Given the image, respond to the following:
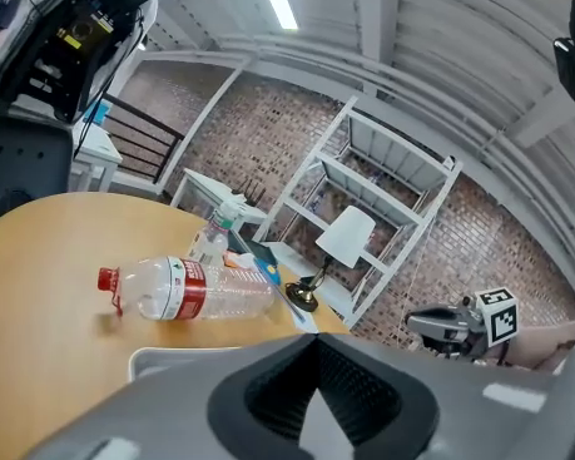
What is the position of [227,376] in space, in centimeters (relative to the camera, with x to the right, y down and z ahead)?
(-2.5, 5.6, 6.0)

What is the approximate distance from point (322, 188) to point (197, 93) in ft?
8.965

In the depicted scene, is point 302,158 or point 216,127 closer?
point 302,158

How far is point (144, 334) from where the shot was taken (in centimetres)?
23.2

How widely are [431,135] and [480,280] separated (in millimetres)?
1613

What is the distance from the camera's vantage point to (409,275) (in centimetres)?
157.6

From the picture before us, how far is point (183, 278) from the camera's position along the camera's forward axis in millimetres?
271

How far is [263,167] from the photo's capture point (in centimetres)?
219.1

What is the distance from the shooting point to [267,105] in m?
2.261

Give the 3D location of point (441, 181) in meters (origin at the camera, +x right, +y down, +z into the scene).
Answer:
(1.172, -0.402, 1.167)

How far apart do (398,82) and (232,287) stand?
224.0 centimetres

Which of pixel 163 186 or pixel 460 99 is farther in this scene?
pixel 163 186

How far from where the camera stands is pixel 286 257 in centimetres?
150.3

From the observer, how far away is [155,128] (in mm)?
2417

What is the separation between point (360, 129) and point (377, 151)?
268mm

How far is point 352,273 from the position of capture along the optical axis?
1788 millimetres

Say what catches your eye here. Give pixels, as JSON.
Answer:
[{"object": "white rack", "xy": [371, 199]}]

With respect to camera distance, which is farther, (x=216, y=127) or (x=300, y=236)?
(x=216, y=127)
